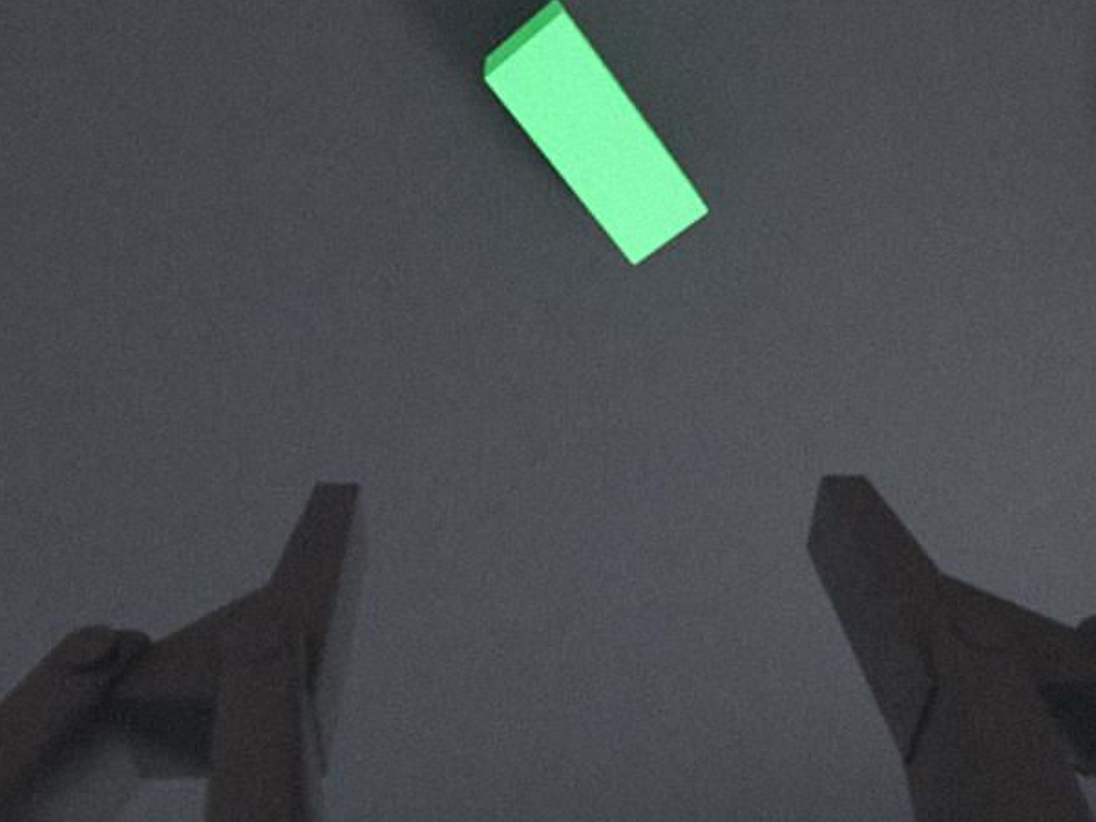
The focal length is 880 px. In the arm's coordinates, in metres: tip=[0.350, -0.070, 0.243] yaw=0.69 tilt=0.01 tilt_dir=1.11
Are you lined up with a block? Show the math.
Block: at (592, 132)
Spot straight below the gripper: (527, 117)
Gap right in the image ≈ 0.017 m
Gap up in the image ≈ 0.003 m
Image right, in the arm's axes = (cos(yaw), sin(yaw)) = (cos(0.69), sin(0.69)) = (0.771, 0.637)
Image up, in the arm's axes = (-sin(yaw), cos(yaw)) = (-0.637, 0.771)
Move = gap right × image right + gap up × image up = 0.017 × (0.771, 0.637) + 0.003 × (-0.637, 0.771) = (0.011, 0.013) m
Goal = tip + move = (0.350, -0.070) + (0.011, 0.013) = (0.361, -0.057) m
Distance to move = √(0.011² + 0.013²) = 0.017 m
Lined up (within 0.02 m)? 0.017 < 0.02, so yes
